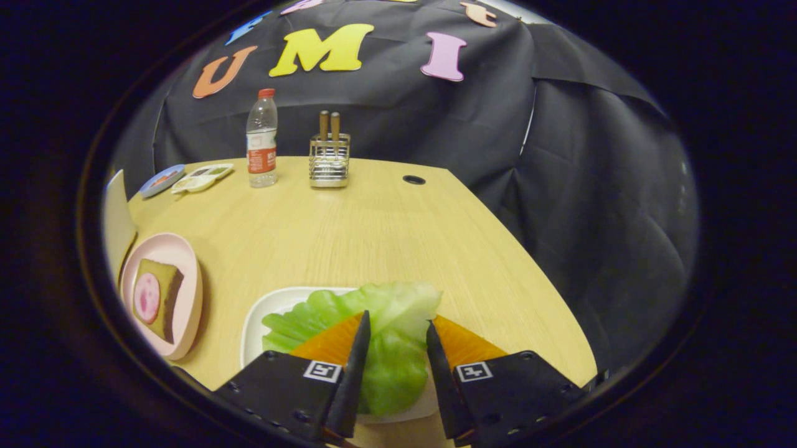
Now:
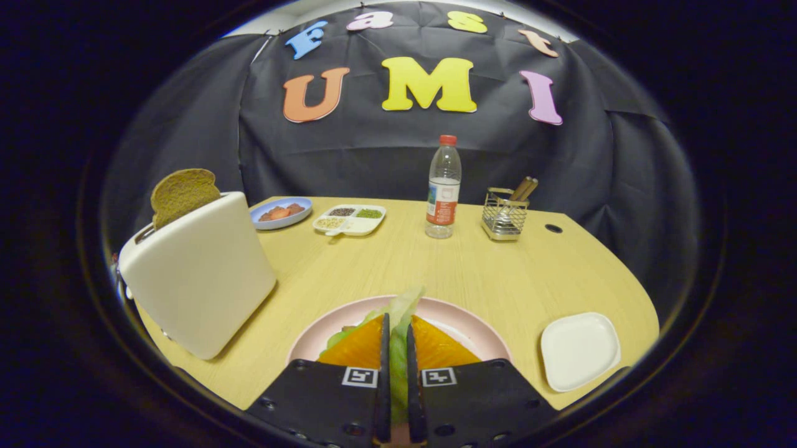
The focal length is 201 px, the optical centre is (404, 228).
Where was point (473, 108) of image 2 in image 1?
[357, 66]
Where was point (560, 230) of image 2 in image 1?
[422, 182]
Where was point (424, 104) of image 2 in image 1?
[308, 67]
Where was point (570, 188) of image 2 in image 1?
[465, 147]
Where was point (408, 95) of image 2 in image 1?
[295, 61]
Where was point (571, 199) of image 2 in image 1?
[469, 159]
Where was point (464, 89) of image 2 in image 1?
[352, 50]
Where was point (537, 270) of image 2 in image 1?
[335, 219]
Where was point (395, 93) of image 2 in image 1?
[284, 60]
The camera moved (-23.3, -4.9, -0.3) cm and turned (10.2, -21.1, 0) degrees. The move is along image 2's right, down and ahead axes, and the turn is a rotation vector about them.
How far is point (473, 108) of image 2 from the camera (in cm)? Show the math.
Match in image 1: (357, 66)
Lens distortion: too large to triangulate
Depth ≈ 57.3 cm
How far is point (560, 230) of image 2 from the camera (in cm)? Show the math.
Match in image 1: (422, 182)
Lens distortion: too large to triangulate
Depth ≈ 44.3 cm
